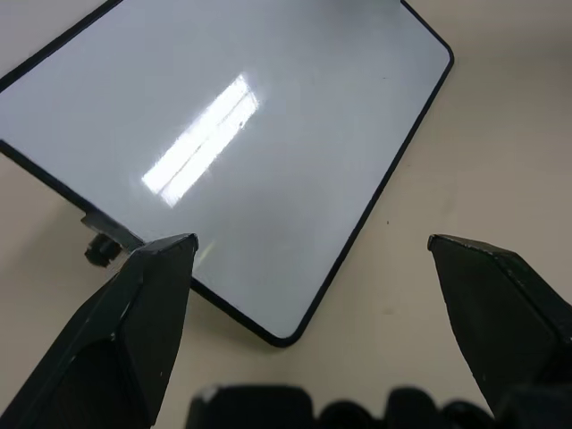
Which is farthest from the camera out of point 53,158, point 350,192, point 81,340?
point 350,192

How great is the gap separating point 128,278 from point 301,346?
124 mm

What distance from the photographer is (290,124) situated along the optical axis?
195mm

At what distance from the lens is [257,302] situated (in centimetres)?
16.1

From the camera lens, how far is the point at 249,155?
0.590 feet

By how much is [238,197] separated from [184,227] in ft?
0.10

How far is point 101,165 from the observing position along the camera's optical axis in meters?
0.15

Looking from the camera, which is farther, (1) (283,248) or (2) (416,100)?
(2) (416,100)

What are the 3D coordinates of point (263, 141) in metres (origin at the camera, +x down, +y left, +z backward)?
(-0.039, 0.012, -0.185)

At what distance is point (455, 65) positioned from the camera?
0.27 metres

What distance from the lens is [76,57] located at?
15.2cm

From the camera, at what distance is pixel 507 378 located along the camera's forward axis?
0.231 feet

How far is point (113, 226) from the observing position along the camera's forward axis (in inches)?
5.66

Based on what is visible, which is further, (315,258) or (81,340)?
(315,258)

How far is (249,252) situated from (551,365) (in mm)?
123

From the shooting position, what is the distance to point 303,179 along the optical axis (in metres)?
0.19

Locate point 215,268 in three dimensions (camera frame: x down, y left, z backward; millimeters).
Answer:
(24, 31, -157)

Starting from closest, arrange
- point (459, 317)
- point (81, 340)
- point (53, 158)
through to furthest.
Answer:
point (81, 340), point (459, 317), point (53, 158)

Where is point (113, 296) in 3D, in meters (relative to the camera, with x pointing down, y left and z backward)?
(0.015, 0.032, -0.065)

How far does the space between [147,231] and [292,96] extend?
109mm

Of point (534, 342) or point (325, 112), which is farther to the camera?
point (325, 112)

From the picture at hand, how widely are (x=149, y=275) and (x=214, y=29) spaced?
16.2 centimetres

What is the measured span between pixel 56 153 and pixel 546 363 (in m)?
0.17
